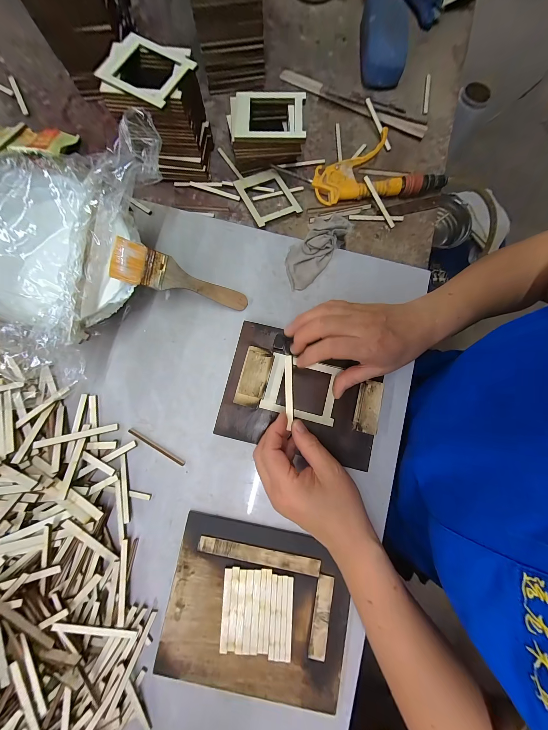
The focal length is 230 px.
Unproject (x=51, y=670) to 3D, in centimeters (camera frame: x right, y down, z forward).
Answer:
(-21.5, 29.5, 22.7)

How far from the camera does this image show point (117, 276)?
250 mm

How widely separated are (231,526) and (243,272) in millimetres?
321

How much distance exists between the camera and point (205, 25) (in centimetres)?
32.2

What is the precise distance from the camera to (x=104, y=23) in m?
0.313

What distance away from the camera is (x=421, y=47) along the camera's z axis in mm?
399

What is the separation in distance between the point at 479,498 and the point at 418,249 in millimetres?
324

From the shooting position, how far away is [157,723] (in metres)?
0.246

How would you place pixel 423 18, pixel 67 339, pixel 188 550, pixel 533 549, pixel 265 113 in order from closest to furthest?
pixel 533 549 < pixel 67 339 < pixel 188 550 < pixel 265 113 < pixel 423 18

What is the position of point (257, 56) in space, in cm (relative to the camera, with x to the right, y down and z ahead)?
(-2.6, -47.4, 36.1)

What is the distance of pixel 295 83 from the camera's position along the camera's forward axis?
15.61 inches

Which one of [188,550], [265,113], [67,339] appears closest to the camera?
[67,339]

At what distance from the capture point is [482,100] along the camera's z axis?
2.270ft

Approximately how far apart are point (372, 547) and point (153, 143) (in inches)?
17.71

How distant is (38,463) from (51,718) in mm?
236

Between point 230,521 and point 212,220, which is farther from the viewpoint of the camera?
point 212,220

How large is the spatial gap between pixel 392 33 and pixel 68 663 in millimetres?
911

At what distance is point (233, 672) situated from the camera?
0.248 metres

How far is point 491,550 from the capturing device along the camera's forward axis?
16.5 cm

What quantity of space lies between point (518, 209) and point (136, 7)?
78.11 inches

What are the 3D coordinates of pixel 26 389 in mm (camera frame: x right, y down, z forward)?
(-301, 30, 286)

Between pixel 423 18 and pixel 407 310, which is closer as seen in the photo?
pixel 407 310
